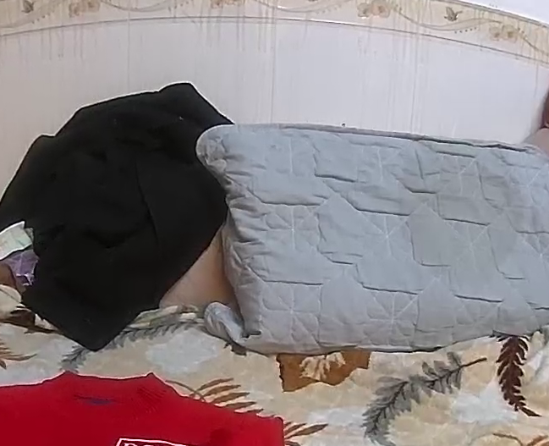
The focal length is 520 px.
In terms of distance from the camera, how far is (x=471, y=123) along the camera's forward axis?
107.8 centimetres

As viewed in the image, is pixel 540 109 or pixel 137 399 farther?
pixel 540 109

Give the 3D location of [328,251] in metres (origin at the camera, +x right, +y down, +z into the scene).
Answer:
(0.072, 0.038, 0.697)

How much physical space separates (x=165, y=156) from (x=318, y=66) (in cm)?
36.7

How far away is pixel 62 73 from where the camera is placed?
3.319 feet

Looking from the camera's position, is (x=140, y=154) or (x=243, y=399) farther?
(x=140, y=154)

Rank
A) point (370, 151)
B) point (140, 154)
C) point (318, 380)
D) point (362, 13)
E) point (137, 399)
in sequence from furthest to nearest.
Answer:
1. point (362, 13)
2. point (140, 154)
3. point (370, 151)
4. point (318, 380)
5. point (137, 399)

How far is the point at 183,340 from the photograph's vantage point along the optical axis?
692mm

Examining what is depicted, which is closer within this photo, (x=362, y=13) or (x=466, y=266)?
(x=466, y=266)

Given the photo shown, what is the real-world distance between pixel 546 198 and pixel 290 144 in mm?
433

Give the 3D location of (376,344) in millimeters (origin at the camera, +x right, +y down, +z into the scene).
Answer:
(135, 156, 660)

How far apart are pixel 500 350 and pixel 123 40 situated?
898mm

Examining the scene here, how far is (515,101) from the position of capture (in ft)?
3.50

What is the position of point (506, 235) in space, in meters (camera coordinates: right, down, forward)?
(0.357, 0.005, 0.753)

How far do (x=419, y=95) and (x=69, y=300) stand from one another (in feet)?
2.60

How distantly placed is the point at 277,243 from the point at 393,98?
0.53 m

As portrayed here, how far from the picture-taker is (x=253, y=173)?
0.74 metres

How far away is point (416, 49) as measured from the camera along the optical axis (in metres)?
1.04

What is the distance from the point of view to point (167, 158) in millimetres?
922

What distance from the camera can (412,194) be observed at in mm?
758

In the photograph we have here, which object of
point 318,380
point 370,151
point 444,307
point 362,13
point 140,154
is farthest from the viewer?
point 362,13

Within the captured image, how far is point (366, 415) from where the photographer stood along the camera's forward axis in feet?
1.83

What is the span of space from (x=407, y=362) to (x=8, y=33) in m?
1.02
